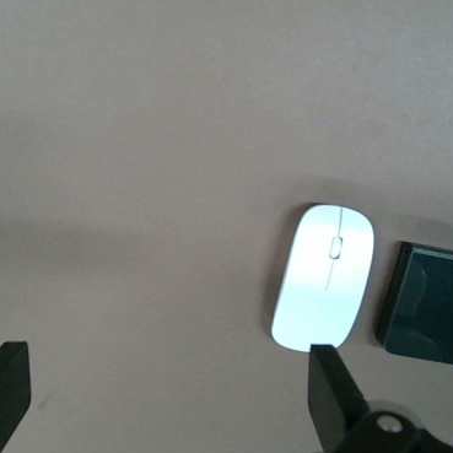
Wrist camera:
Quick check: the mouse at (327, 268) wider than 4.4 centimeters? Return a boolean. True
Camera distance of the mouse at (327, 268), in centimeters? 33 centimeters
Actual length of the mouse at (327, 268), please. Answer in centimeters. 11 centimeters
